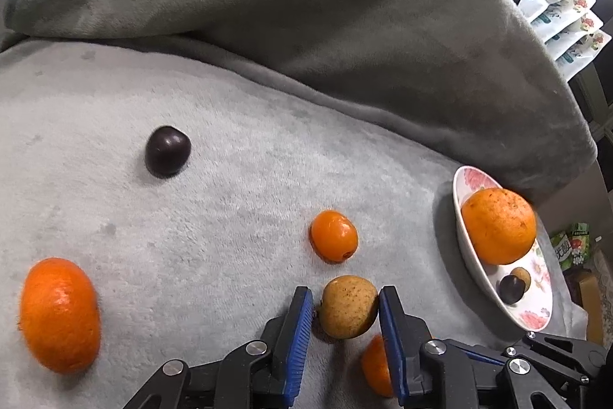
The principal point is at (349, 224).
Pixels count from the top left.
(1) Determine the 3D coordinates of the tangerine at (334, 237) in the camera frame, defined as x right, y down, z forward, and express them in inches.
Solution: [-0.2, 0.3, 5.7]
